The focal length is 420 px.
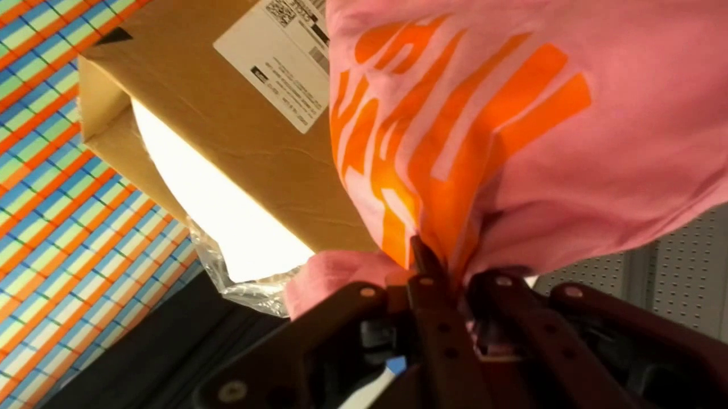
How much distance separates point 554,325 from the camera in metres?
0.098

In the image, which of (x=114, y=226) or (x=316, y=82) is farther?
(x=114, y=226)

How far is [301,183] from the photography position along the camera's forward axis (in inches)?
14.63

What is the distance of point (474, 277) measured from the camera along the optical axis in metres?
0.137

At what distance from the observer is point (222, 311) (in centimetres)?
92.3

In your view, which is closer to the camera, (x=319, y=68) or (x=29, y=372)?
(x=319, y=68)

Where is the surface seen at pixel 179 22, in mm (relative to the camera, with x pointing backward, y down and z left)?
(-328, -145, 146)

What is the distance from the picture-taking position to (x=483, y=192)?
0.435 ft

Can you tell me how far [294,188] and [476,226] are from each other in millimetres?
255

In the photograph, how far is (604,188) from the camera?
0.425ft

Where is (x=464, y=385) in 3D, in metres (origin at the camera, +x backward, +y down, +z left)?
(-0.077, 0.033, -0.018)

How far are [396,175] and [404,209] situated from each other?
1.2 centimetres

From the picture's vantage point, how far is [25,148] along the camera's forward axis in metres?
0.636

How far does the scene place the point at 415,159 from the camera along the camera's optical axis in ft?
0.464

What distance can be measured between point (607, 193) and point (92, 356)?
0.892 meters

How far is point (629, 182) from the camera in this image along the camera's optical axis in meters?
0.129

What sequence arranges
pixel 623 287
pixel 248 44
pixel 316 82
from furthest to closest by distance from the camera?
1. pixel 623 287
2. pixel 316 82
3. pixel 248 44

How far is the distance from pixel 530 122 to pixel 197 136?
269mm

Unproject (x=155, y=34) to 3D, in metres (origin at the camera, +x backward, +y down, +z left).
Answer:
(-0.318, -0.131, 0.159)

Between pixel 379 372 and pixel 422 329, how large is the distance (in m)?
0.038

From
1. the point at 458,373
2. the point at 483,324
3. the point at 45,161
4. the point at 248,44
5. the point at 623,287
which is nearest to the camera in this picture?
the point at 458,373

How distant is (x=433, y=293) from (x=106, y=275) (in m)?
0.785

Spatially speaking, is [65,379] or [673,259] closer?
[65,379]
